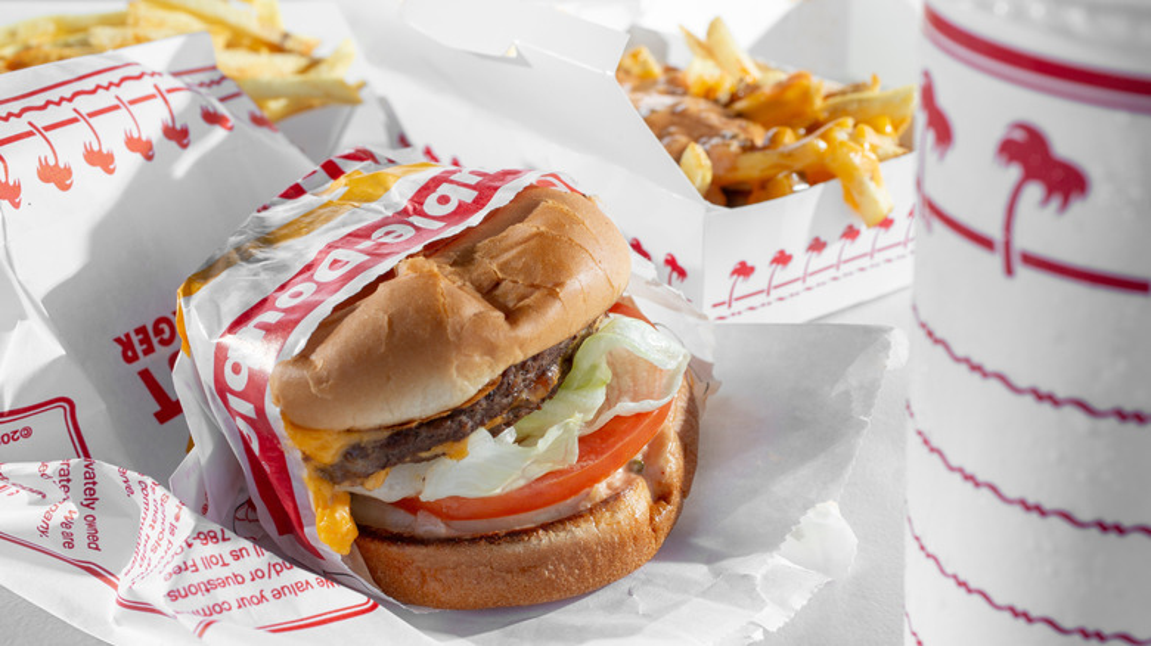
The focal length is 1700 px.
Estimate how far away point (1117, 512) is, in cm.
30.7
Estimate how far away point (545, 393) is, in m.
0.463
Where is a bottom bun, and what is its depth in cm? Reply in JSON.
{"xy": [551, 543], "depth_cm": 45.5}
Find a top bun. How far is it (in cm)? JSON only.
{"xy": [459, 317], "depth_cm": 44.4}
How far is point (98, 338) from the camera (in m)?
0.507
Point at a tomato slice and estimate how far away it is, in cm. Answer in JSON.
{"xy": [558, 481], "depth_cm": 45.8}
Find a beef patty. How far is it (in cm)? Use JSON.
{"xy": [462, 421], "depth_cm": 44.7}
